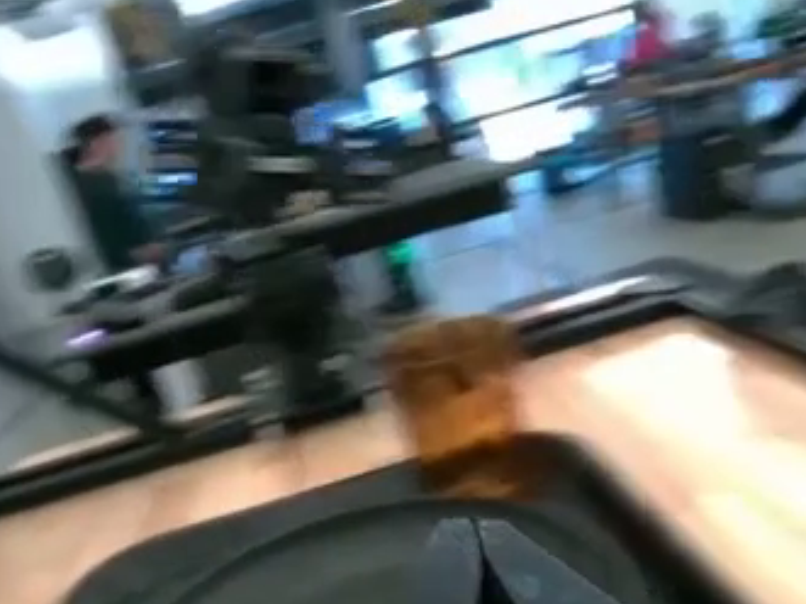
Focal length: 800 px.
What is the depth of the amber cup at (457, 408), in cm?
51.3
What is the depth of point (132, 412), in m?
0.74
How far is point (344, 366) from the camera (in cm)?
77.9
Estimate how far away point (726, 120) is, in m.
4.86
